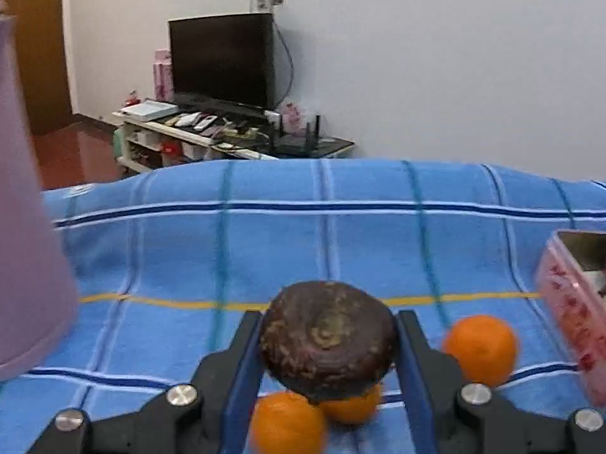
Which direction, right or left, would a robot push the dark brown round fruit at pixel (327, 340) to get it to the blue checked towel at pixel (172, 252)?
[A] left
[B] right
[A] left
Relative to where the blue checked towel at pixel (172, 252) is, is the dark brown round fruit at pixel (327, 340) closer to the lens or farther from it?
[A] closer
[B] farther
[A] closer
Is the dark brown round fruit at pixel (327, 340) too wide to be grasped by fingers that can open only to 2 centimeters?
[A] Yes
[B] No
[A] Yes
